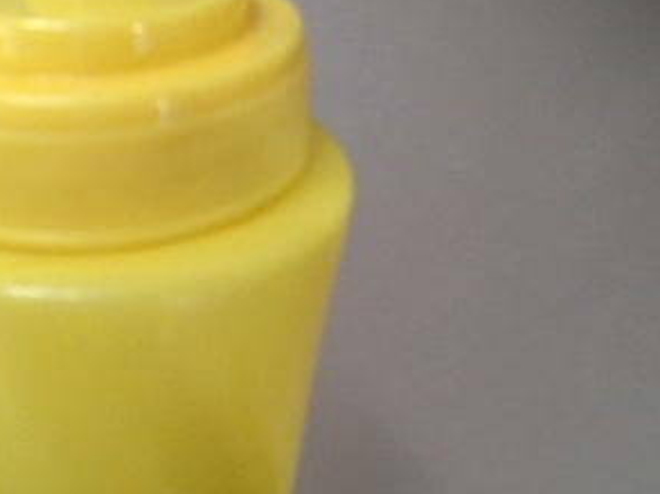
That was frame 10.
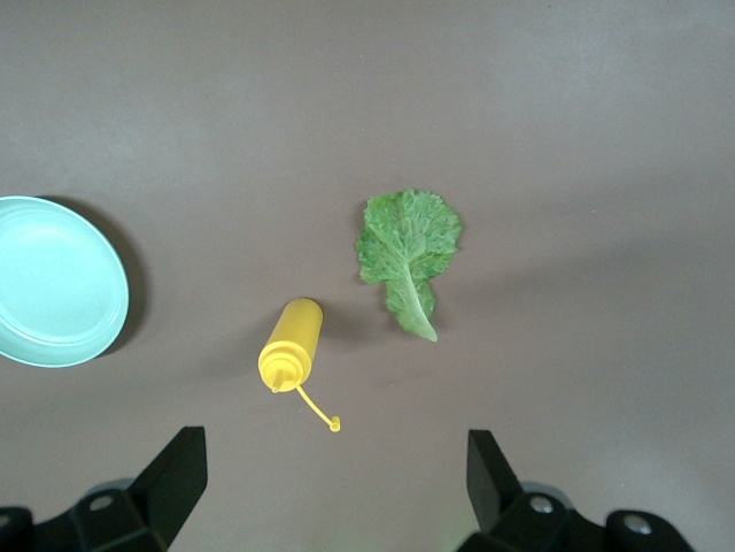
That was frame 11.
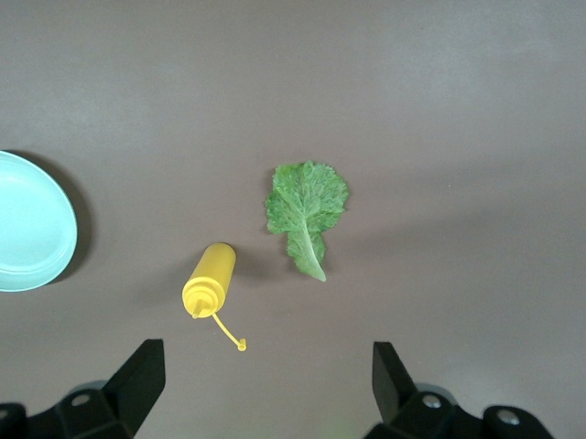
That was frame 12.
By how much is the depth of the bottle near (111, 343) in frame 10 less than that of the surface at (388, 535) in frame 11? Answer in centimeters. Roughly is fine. 57 centimeters
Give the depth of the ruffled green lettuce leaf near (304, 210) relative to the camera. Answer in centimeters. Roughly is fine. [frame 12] 50 centimeters
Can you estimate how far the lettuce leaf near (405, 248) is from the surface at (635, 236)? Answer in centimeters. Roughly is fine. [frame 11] 27 centimeters
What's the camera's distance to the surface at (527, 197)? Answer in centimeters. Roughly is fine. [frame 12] 54 centimeters
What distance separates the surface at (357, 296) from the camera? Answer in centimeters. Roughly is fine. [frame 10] 38 centimeters
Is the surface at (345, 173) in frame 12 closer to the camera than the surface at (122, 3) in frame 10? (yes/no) No
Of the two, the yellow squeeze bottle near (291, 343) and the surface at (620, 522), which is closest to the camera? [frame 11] The surface at (620, 522)
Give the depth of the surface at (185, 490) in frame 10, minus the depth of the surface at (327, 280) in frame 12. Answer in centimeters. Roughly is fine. -48 centimeters
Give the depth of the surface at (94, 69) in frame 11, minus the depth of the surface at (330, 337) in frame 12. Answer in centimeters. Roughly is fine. -12 centimeters
